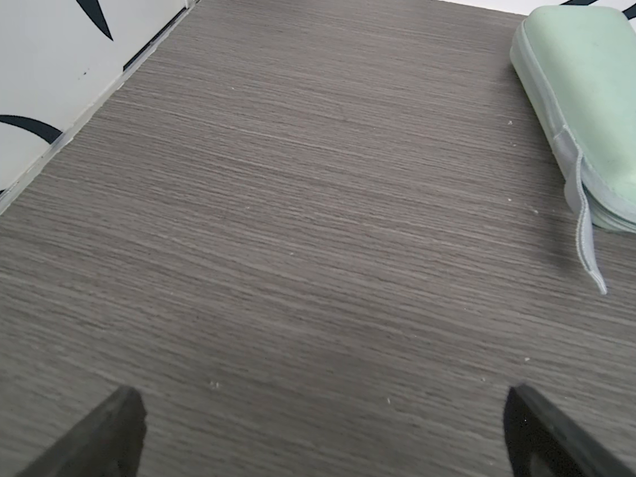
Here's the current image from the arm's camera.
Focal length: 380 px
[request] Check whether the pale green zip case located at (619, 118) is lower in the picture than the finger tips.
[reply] no
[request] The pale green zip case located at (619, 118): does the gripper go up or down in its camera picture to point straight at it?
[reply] up
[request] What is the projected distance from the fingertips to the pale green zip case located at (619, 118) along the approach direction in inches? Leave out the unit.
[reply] 5.5
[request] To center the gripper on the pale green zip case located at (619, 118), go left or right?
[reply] right
